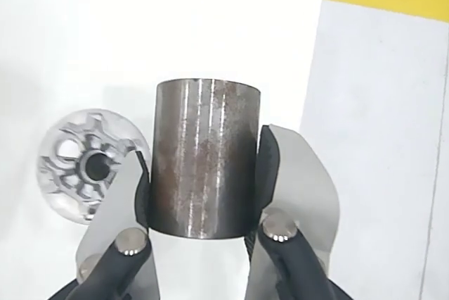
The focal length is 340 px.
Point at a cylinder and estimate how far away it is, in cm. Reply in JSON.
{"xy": [207, 122], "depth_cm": 10.5}
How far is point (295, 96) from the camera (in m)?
0.226
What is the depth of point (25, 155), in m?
0.223
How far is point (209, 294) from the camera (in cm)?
21.9
